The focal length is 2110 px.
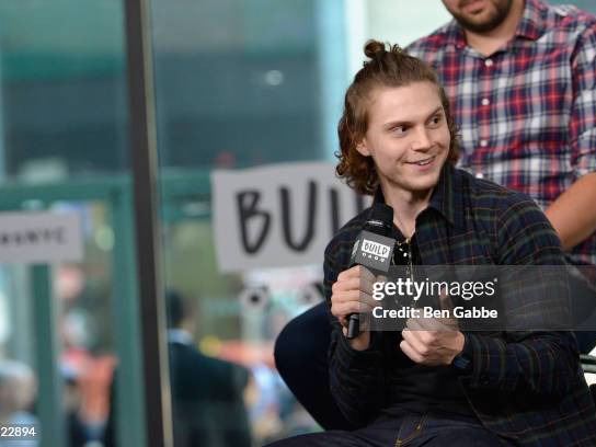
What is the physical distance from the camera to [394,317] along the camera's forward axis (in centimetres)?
315

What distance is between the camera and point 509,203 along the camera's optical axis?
338 cm

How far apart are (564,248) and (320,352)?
53cm

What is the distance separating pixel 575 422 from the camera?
3236 millimetres

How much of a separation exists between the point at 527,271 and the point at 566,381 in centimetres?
18

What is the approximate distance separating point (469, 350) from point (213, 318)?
3.95m

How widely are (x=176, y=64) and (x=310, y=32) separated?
0.49 m

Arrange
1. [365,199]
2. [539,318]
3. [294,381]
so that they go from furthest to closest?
[365,199] > [294,381] > [539,318]

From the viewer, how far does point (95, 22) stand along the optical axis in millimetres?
7474

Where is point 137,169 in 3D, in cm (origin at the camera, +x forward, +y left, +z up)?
(688, 52, 18)

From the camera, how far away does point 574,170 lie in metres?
4.31

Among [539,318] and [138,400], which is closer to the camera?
[539,318]

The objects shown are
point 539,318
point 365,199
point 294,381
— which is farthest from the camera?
point 365,199

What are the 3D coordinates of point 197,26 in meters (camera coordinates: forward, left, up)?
(7.12, 0.34, 0.66)

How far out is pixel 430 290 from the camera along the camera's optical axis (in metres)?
3.17

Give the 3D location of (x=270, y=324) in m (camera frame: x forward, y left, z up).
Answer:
(6.80, 0.09, -0.33)

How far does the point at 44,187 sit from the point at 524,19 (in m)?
3.13

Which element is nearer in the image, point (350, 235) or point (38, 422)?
point (350, 235)

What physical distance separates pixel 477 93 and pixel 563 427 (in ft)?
4.77

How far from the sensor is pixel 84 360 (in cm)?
726

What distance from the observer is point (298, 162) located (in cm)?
677

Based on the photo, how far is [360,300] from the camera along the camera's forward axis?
10.1ft

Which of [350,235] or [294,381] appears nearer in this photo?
[350,235]
